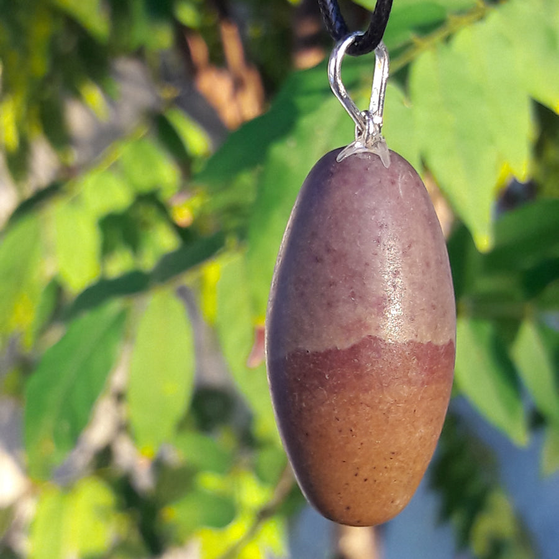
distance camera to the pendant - 8.8 cm
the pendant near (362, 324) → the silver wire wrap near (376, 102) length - 2.0 cm
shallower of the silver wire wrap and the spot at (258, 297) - The silver wire wrap
